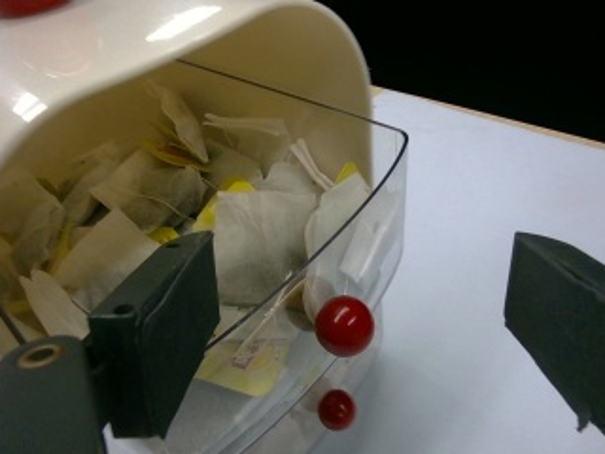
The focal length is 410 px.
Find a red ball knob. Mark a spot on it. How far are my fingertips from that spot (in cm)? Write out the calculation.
Where the fingertips would meet: pixel (365, 254), depth ≈ 11.4 cm
Red ball knob: pixel (337, 405), depth ≈ 17.9 cm
Forward = object depth - fingertip depth = 17.9 - 11.4 = 6.5 cm
Right of the fingertips ≈ -0.7 cm
Down from the fingertips ≈ 7.1 cm
Distance = √(forward² + right² + down²) = √(6.5² + (-0.7)² + 7.1²) = 9.7 cm
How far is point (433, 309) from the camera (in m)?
0.279
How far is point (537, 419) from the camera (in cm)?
22.1
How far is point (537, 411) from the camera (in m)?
0.224
